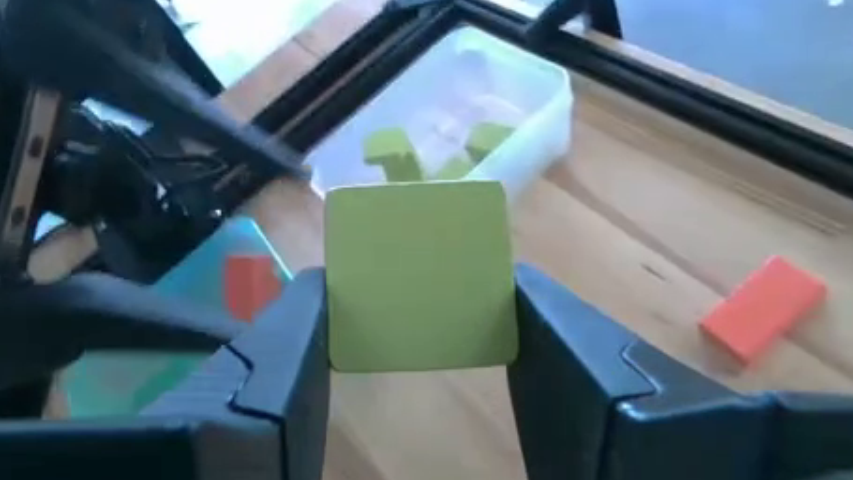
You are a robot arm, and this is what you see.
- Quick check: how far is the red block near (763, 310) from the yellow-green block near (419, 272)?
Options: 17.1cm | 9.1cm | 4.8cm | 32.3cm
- 32.3cm
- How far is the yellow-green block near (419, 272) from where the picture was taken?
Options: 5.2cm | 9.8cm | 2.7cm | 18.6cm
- 9.8cm
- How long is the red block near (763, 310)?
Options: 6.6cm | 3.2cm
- 6.6cm
